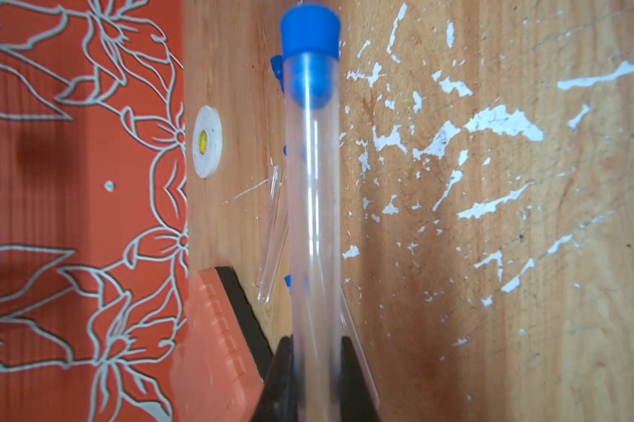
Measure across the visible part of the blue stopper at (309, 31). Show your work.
True span ≈ 1.7 cm
Edges: (281, 31), (339, 32)
Span in the image = √((339 − 281)² + (32 − 31)²) = 58 px
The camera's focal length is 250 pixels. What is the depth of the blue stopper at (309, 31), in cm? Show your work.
Depth = focal length × true span / span in the image = 250 × 1.7 / 58 = 7.3 cm
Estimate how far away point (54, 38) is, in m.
0.46
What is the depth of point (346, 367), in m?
0.08
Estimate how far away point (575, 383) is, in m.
0.12
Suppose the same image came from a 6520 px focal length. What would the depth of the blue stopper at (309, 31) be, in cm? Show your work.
Depth = focal length × true span / span in the image = 6520 × 1.7 / 58 = 191.1 cm
